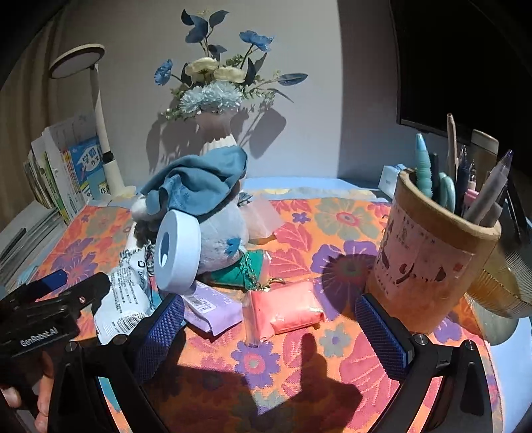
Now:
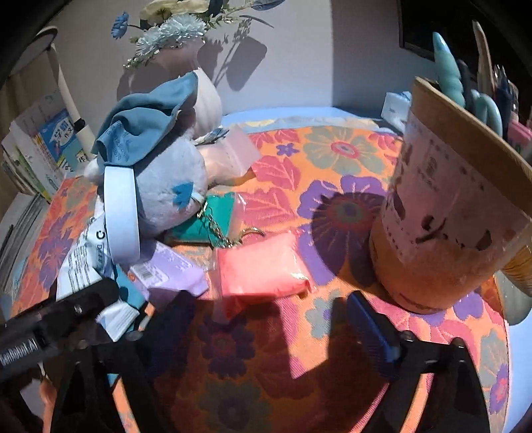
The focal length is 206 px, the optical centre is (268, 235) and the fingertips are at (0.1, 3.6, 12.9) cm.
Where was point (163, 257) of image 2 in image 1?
[207, 292]
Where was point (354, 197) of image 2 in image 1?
[354, 257]
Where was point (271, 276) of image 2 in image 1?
[297, 309]
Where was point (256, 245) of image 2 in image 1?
[284, 288]
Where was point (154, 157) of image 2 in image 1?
[213, 214]
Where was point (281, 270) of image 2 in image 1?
[303, 305]
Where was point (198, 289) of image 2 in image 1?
[237, 319]
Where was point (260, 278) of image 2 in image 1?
[289, 311]
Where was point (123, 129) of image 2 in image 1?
[181, 182]
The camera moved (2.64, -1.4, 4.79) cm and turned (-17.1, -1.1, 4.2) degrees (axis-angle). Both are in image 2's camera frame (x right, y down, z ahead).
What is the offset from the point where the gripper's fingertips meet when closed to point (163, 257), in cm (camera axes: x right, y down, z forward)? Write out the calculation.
In image 1: (207, 292)
Lens distortion: too large to triangulate
Depth by eye ≈ 13.4 cm
Right of the camera ≈ -7.6 cm
Down from the camera ≈ 1.6 cm
Offset = (right, down, depth) - fingertips = (-7.6, 1.6, 13.4) - (0.1, 3.6, 12.9) = (-7.7, -2.0, 0.5) cm
Between the fingers? no
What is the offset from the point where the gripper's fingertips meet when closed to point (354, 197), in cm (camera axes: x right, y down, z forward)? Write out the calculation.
In image 1: (354, 257)
Lens distortion: small
Corrected for the turn = (354, 257) rotated by (17.1, 1.1, -4.2) degrees = (359, 188)
Disparity in y = 188 - 197 = -9 px, too small to triangulate
Depth by eye ≈ 17.5 cm
Right of the camera ≈ 7.9 cm
Down from the camera ≈ -3.5 cm
Offset = (right, down, depth) - fingertips = (7.9, -3.5, 17.5) - (0.1, 3.6, 12.9) = (7.8, -7.1, 4.6) cm
Between the fingers? no
